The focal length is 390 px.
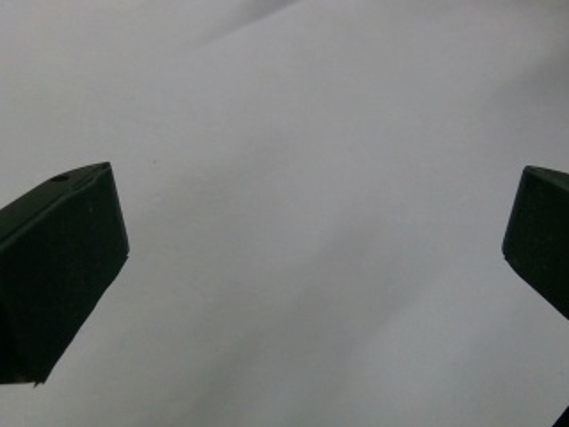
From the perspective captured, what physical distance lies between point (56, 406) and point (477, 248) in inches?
7.40

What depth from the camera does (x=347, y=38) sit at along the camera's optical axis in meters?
0.257

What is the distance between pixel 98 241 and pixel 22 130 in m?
0.173

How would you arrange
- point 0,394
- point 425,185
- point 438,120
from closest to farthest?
point 0,394 < point 425,185 < point 438,120

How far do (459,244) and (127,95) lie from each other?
0.200 metres

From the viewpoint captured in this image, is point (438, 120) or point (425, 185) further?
point (438, 120)

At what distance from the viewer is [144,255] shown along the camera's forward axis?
0.573 feet

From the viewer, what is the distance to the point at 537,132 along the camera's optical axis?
21.9 centimetres

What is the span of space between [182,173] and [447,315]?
142 mm

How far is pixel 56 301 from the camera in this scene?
0.225 feet

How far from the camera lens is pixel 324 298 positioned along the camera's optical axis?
0.166m

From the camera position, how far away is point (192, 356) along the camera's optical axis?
15.3 cm

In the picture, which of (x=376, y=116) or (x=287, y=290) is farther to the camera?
(x=376, y=116)

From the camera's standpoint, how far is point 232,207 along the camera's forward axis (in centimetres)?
18.9

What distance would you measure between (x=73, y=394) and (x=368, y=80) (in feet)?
0.721

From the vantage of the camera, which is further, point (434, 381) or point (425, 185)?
point (425, 185)

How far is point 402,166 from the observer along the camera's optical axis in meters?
0.204

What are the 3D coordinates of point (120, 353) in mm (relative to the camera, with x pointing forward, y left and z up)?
(153, 65, -55)

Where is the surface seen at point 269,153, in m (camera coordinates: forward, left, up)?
(0.206, 0.008, 0.032)

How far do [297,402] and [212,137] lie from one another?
0.138 metres

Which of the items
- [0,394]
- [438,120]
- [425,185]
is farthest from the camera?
[438,120]

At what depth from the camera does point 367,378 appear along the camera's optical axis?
0.492 feet

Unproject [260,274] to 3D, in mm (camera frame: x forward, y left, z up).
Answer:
(171, 11, -27)
